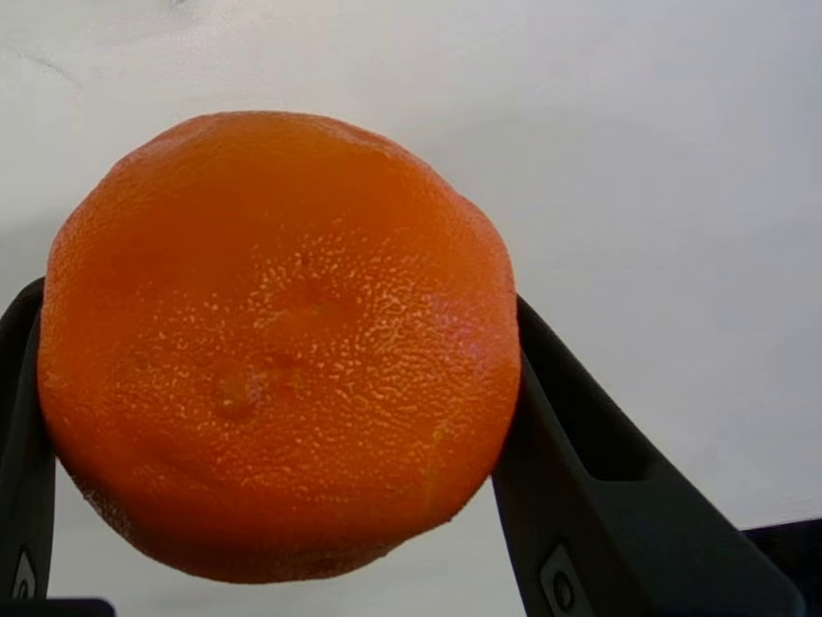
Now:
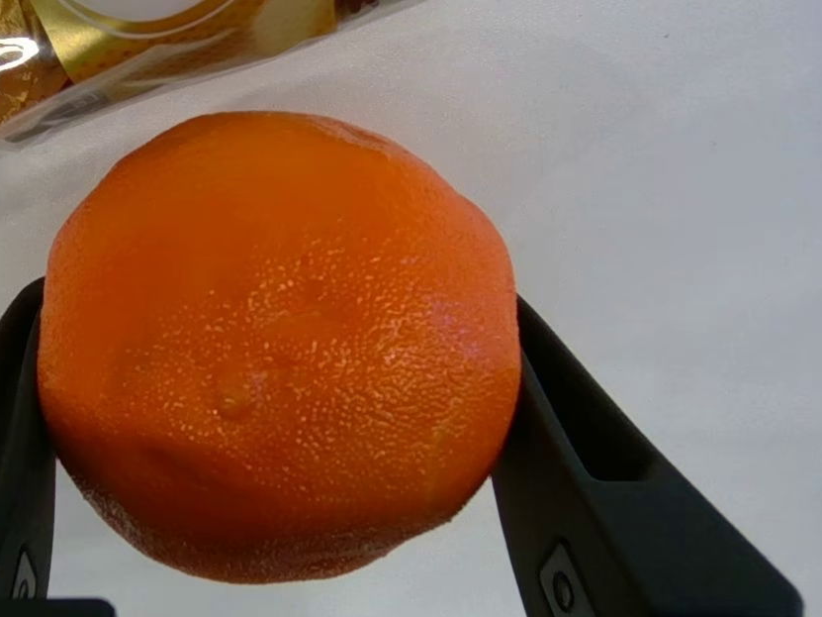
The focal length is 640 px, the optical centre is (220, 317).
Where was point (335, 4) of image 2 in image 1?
out of view
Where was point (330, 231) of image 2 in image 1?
moved
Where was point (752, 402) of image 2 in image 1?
[717, 263]
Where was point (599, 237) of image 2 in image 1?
[604, 100]
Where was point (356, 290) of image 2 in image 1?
moved
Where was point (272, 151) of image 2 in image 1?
moved
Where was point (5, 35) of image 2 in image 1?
out of view
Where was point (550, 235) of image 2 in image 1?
[569, 94]
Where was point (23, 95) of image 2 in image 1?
out of view
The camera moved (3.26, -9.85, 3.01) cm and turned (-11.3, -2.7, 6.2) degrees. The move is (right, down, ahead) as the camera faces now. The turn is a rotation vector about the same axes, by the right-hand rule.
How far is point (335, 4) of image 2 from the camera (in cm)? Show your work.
In image 1: out of view, so can't triangulate
Depth by eye: about 10.2 cm
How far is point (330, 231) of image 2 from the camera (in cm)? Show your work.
In image 1: it moved, so can't triangulate
Depth by eye: about 7.4 cm
